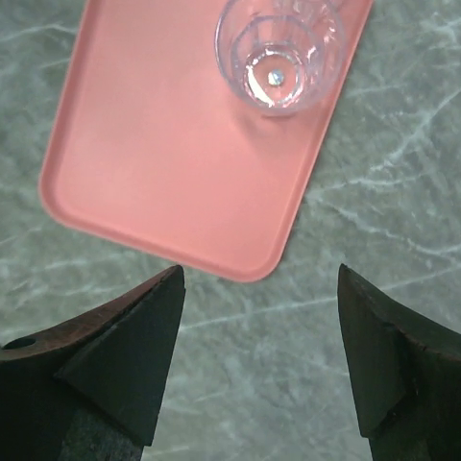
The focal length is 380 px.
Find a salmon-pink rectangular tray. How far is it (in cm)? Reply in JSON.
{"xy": [161, 167], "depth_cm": 33.7}
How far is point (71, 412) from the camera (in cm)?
6.8
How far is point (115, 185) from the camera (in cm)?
33.7
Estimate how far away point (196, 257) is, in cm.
35.0
